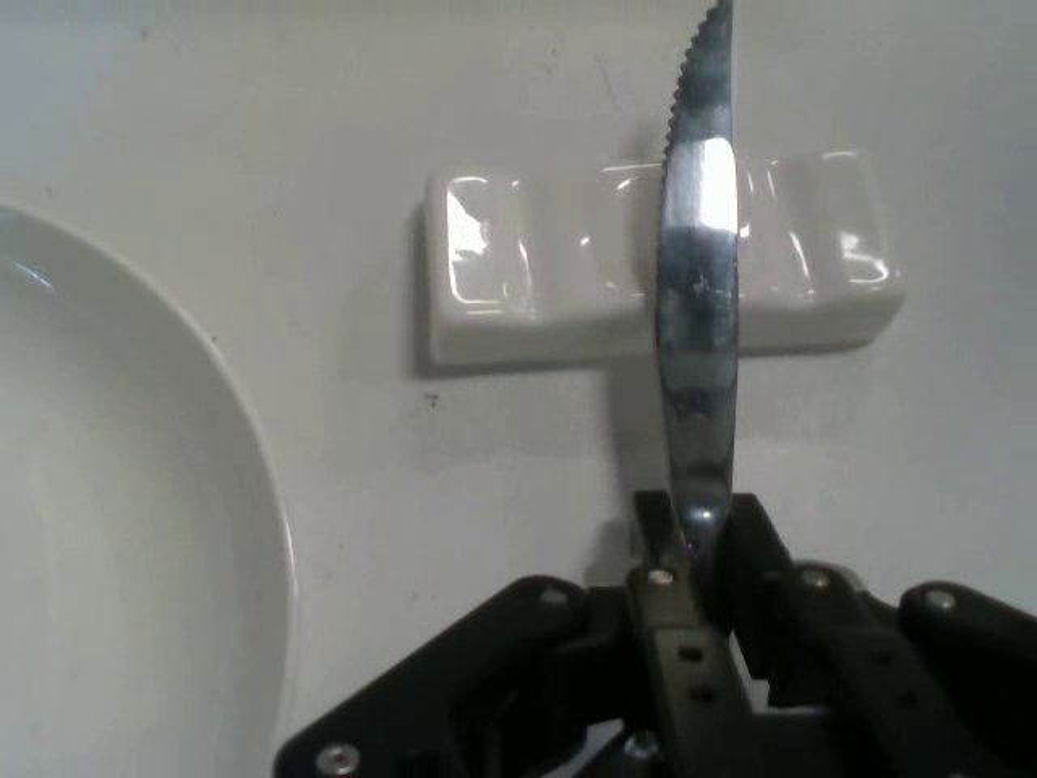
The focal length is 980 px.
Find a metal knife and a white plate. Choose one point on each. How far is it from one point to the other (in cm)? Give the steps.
Metal knife: pixel (699, 323), depth ≈ 18.8 cm
White plate: pixel (115, 551), depth ≈ 20.0 cm
Difference across the image ≈ 12.5 cm
Depth difference = 20.0 − 18.8 = 1.2 cm
Total distance = √(difference across the image² + depth difference²) = √(12.5² + 1.2²) = 12.6 cm
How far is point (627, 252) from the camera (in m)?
0.21
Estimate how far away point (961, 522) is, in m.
0.22
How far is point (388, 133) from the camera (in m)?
0.24
